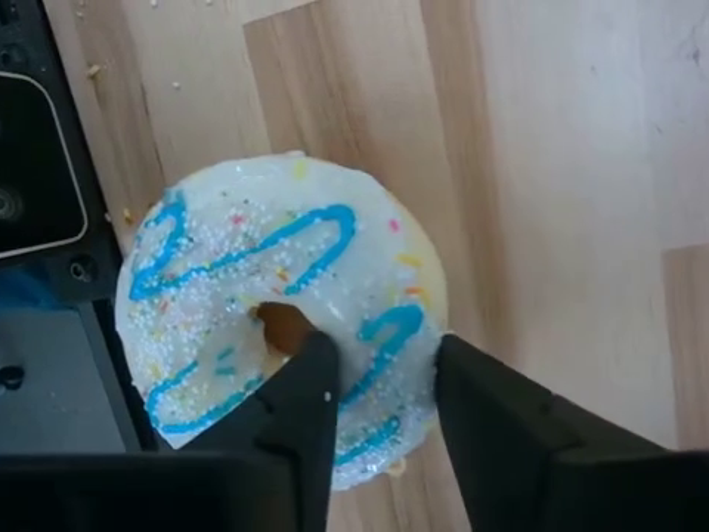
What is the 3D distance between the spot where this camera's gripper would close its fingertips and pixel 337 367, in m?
0.019

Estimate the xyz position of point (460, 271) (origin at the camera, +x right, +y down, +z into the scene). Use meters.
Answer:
(0.026, 0.001, 0.121)

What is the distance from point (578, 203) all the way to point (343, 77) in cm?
6.3

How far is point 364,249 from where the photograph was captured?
0.094 m

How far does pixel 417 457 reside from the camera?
0.135 m

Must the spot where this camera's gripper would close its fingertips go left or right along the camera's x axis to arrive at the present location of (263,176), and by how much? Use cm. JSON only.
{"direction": "left", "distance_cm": 2.6}

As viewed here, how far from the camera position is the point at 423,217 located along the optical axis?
12.0cm

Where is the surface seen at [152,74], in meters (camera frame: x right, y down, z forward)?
(-0.053, -0.051, 0.125)

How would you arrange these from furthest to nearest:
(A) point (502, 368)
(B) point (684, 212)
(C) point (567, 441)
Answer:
1. (B) point (684, 212)
2. (A) point (502, 368)
3. (C) point (567, 441)

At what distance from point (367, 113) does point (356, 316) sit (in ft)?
0.169

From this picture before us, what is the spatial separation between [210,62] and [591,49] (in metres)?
0.090

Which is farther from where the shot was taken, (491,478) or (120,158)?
(120,158)

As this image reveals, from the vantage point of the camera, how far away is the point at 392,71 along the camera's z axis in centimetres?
11.4

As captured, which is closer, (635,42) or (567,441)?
(567,441)

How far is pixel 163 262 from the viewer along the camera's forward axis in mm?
102

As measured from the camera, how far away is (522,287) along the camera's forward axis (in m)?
0.119

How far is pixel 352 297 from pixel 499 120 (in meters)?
0.055

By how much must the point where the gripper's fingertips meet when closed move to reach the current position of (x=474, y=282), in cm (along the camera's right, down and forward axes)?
(2.3, -1.5, 1.2)

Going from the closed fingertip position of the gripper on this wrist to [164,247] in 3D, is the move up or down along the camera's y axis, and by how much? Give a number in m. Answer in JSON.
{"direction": "up", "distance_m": 0.023}

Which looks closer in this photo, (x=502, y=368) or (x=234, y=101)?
(x=502, y=368)

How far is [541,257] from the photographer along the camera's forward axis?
117mm

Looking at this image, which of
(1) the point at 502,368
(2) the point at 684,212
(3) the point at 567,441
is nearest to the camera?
(3) the point at 567,441

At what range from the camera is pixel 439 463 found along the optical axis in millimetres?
134

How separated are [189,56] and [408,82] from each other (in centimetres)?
5.7

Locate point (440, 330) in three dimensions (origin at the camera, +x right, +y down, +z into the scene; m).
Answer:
(0.018, 0.013, 0.099)

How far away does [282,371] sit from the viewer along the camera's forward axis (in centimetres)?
8.4
